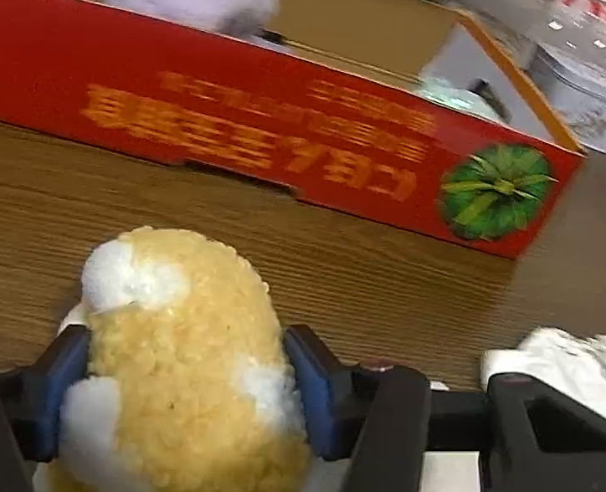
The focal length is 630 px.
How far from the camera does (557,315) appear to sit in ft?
1.005

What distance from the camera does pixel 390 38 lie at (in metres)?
0.474

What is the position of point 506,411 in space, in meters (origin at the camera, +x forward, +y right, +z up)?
(0.094, 0.033, -0.027)

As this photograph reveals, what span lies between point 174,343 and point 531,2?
489 mm

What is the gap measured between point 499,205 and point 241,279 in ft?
0.668

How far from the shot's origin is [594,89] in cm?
51.7

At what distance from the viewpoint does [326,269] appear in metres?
0.269

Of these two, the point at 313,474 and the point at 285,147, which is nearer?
the point at 313,474

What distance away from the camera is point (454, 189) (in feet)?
0.974

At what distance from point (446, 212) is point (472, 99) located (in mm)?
76

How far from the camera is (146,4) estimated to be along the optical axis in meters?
0.242

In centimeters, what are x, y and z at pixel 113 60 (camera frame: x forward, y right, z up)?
(24.7, -7.9, 7.8)

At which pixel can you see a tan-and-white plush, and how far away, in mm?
(183, 372), 114 mm

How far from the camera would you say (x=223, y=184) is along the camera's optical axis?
288 mm

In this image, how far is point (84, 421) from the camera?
4.19 inches

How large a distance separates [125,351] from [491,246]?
24.4 centimetres

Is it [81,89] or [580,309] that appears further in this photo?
[580,309]

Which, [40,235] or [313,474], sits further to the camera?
[40,235]
